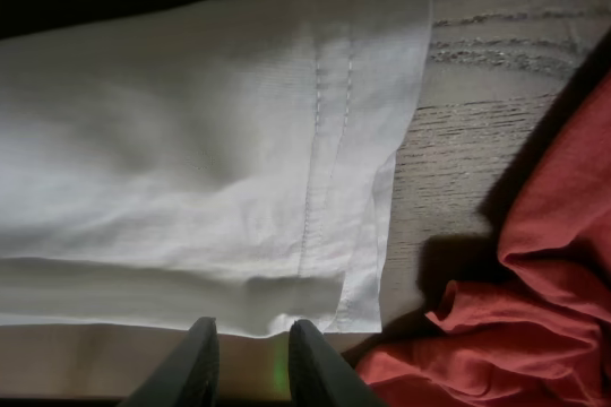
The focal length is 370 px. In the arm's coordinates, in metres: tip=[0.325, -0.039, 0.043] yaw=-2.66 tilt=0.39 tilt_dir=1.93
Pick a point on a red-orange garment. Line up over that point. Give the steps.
Red-orange garment: at (527, 284)
Spot straight below the gripper: (259, 213)
Error right in the image ~ 0.103 m
Error up in the image ~ -0.028 m
Image right, in the arm's axes = (cos(yaw), sin(yaw)) = (cos(-2.66), sin(-2.66)) = (-0.886, -0.463)
Image up, in the arm's axes = (-sin(yaw), cos(yaw)) = (0.463, -0.886)
Move = error right * image right + error up * image up = 0.103 * (-0.886, -0.463) + (-0.028) * (0.463, -0.886) = (-0.104, -0.023) m
Target = tip + move = (0.325, -0.039) + (-0.104, -0.023) = (0.221, -0.062) m
Distance to move = sqrt((-0.104)**2 + (-0.023)**2) = 0.107 m
Lined up before moving (within 0.02 m)? 0.107 >= 0.02, so no
